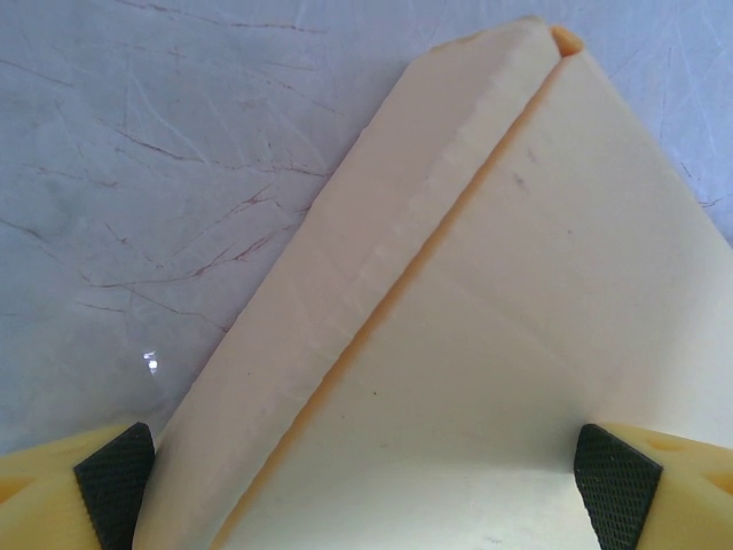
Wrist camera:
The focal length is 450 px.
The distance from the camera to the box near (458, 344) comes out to 2.9 in.
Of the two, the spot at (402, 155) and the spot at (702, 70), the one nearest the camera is the spot at (402, 155).
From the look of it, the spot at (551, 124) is 2.7 in from the camera.
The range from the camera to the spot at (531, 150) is 2.7 in.
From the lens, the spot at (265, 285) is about 3.6 in away.
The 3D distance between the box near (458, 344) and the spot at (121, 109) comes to 2.8 in.
